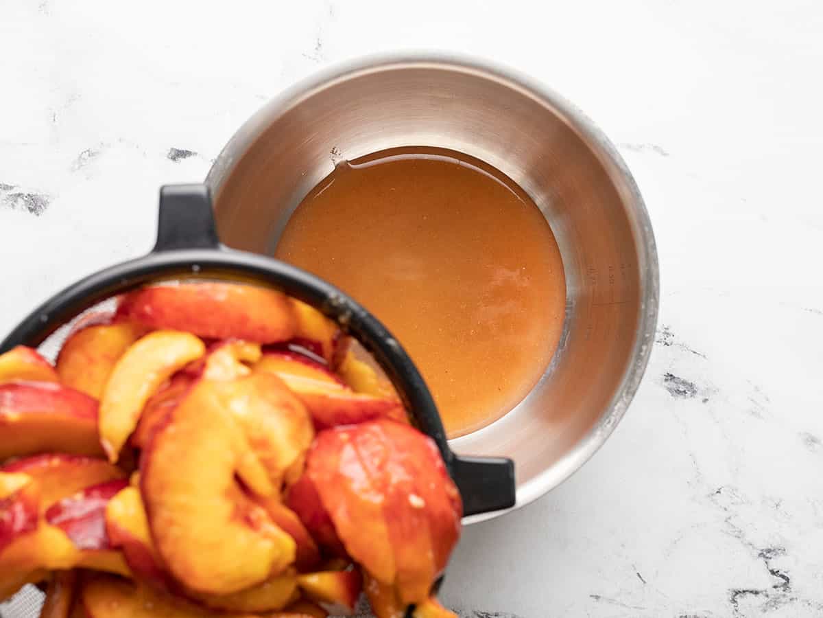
Which has the larger distance to the camera, the sliced peach near [209, 501] or the stainless steel pot?
stainless steel pot
How far back from the lens is the pot rim, in mm? Number only.
559
Which one is deeper in the image, pixel [260, 278] or pixel [647, 462]?
pixel [647, 462]
need distance the pot rim near [581, 132] to the stainless steel pot near [522, 155]
Give it in mm. Number only.
54
